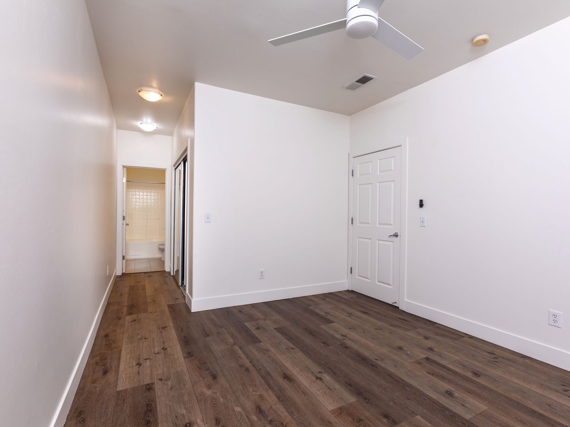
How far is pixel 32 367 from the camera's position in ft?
3.86

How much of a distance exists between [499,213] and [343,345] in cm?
184

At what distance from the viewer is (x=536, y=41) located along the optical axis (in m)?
2.40

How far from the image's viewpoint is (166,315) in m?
3.30

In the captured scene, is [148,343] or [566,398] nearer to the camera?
[566,398]

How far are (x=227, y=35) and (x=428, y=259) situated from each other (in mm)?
3010

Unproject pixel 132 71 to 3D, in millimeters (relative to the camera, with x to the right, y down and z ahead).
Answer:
(-1640, -1526, 3182)

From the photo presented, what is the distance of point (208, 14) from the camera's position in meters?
2.27

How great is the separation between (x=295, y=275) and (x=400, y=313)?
1.40 m

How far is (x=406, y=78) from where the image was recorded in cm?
321

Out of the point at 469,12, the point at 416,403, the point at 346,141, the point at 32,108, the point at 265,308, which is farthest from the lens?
the point at 346,141

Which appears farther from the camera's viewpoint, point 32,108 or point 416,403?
point 416,403

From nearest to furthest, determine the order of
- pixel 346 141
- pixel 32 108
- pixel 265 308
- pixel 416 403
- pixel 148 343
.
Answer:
pixel 32 108 → pixel 416 403 → pixel 148 343 → pixel 265 308 → pixel 346 141

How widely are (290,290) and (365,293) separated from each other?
108 cm

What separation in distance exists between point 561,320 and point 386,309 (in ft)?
5.38

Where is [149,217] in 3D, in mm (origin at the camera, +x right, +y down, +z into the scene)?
(-3730, 108, 8135)

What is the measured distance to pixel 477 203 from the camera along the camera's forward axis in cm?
280

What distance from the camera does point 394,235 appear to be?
3.66m

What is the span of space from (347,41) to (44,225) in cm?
254

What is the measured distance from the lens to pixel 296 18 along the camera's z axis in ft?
7.46

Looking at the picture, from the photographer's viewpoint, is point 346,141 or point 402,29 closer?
point 402,29

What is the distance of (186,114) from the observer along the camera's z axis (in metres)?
4.02

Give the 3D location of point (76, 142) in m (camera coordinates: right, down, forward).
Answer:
(-1.40, -0.48, 2.00)
